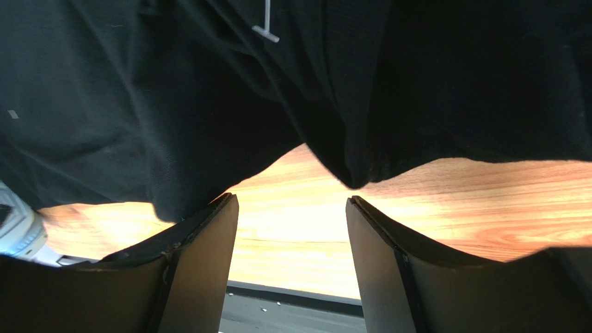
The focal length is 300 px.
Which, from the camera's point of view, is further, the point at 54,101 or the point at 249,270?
the point at 249,270

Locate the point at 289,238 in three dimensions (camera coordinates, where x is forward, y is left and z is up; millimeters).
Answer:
(214, 2, -53)

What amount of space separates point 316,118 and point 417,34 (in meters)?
0.046

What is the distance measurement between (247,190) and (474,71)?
0.468 feet

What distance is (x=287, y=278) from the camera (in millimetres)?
256

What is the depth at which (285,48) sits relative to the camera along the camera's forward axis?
110 millimetres

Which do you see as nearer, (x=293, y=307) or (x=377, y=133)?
(x=377, y=133)

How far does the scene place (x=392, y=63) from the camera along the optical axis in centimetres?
10.5

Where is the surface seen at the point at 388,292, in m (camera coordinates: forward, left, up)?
(0.083, -0.027, -0.035)

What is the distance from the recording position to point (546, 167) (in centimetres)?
11.0

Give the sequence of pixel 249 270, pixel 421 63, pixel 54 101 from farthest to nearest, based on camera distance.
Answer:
1. pixel 249 270
2. pixel 54 101
3. pixel 421 63

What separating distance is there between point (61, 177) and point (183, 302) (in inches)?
11.70

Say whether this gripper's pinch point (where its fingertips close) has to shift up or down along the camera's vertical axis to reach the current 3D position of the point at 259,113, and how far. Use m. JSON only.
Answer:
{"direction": "up", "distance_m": 0.041}

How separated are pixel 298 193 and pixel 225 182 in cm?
5.4

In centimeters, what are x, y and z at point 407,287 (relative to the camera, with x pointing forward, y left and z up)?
(6.9, -2.7, -2.9)

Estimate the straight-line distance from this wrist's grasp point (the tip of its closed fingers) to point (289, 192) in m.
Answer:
0.031

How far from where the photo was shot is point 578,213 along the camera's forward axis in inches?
4.55

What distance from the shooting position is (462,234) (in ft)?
0.481

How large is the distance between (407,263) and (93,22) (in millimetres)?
173

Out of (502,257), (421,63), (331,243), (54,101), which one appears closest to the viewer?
(421,63)

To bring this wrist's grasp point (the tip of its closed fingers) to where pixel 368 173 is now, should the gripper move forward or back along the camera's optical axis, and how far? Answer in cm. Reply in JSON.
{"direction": "back", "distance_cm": 2.4}

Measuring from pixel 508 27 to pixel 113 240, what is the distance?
0.463 metres

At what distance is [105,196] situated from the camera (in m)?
0.278

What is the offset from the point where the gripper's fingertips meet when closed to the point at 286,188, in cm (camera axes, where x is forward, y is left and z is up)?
(3.0, 0.2, 0.3)

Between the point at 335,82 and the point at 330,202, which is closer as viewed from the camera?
the point at 335,82

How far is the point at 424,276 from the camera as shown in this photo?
60mm

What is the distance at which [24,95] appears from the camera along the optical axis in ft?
0.770
